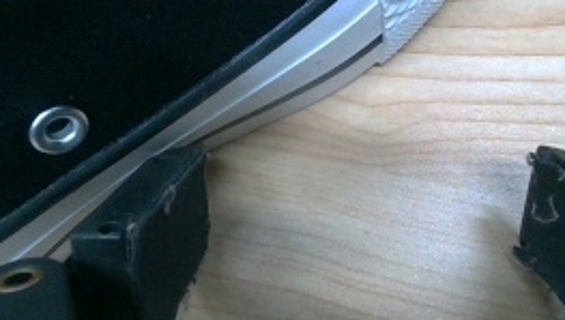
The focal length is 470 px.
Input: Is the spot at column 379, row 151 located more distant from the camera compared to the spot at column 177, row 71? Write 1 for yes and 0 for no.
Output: 1
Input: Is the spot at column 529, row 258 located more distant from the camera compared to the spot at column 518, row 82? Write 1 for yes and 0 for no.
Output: 0
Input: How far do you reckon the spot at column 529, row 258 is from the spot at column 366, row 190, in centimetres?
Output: 3.8 cm.
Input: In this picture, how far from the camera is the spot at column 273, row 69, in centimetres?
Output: 9.7 cm.
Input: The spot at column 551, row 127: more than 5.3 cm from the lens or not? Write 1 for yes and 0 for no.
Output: 1
